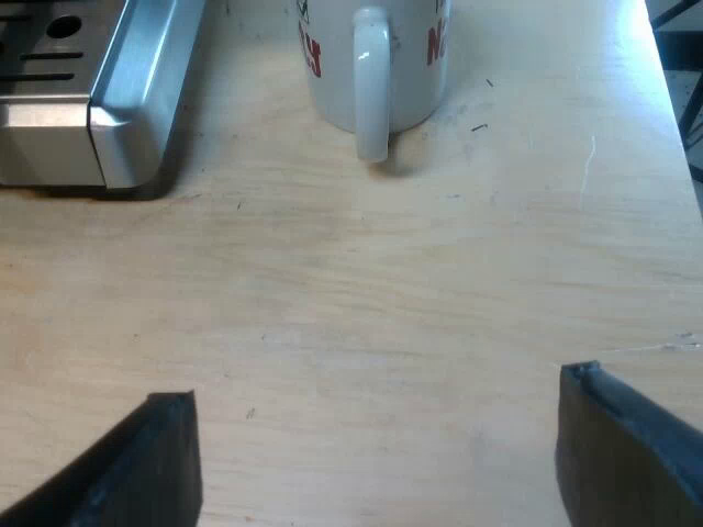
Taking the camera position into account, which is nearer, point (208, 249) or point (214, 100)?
point (208, 249)

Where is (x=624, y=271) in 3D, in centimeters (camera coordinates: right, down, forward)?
(12.6, -0.2, 32.3)

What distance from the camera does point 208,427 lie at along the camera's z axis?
0.29 m

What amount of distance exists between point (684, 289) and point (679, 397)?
0.06 m

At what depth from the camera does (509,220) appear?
13.49 inches

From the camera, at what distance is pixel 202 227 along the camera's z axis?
351 mm

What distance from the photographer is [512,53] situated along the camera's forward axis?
1.344ft

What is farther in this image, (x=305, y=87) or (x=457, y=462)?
(x=305, y=87)

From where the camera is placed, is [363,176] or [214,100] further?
[214,100]

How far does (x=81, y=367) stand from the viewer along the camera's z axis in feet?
1.02

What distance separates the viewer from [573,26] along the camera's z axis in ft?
1.38

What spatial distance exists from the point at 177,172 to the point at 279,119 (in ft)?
0.22

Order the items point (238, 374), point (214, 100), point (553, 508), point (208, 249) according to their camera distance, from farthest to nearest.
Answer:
point (214, 100), point (208, 249), point (238, 374), point (553, 508)

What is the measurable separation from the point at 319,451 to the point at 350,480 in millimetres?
18

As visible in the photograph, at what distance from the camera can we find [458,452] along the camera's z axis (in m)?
0.28

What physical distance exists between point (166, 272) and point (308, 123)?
0.12m

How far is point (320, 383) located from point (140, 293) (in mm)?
103

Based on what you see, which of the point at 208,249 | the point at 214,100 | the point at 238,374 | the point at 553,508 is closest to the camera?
the point at 553,508

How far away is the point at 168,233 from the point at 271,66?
5.23 inches

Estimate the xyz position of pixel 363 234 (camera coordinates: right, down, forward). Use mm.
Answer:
(1, -21, 343)

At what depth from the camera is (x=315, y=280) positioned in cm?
33.0

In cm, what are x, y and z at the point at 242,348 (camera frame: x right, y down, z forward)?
(-5.5, 3.4, 31.1)

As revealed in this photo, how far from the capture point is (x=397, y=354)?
1.003 ft
